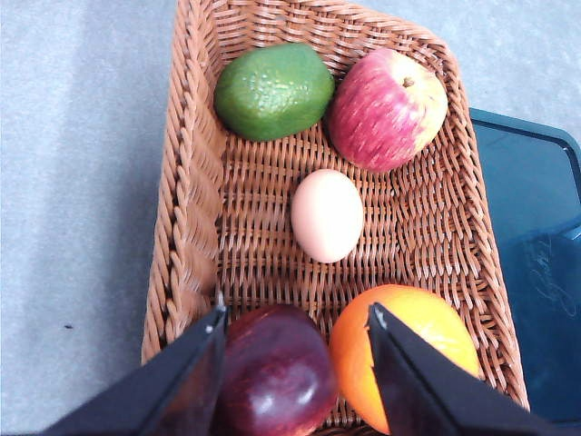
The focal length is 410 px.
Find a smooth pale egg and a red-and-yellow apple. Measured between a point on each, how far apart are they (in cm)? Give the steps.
Smooth pale egg: pixel (325, 206), depth ≈ 24.1 cm
Red-and-yellow apple: pixel (388, 109), depth ≈ 24.5 cm
Difference across the image ≈ 6.9 cm
Depth difference = 24.5 - 24.1 = 0.4 cm
Distance = √(difference across the image² + depth difference²) = √(6.9² + 0.4²) = 6.9 cm
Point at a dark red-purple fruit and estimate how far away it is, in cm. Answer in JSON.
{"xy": [279, 388], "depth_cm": 17.3}
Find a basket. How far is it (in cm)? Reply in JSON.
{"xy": [224, 240], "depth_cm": 25.0}
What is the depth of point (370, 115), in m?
0.249
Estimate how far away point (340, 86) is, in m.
0.271
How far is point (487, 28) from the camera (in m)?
0.449
